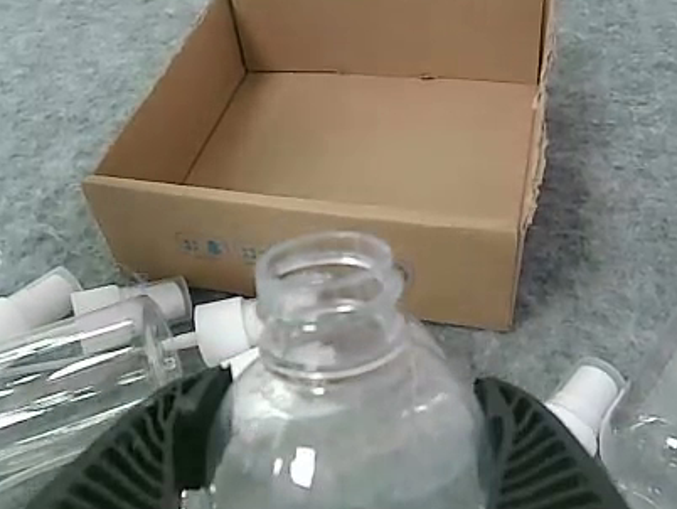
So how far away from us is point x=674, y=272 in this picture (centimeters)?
roughly 27.8 cm

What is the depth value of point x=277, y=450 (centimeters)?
roughly 11.0 cm

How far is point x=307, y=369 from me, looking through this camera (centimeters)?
roughly 11.1 cm

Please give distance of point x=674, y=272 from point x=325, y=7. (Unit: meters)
roughly 0.195 m

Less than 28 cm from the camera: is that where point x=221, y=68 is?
no

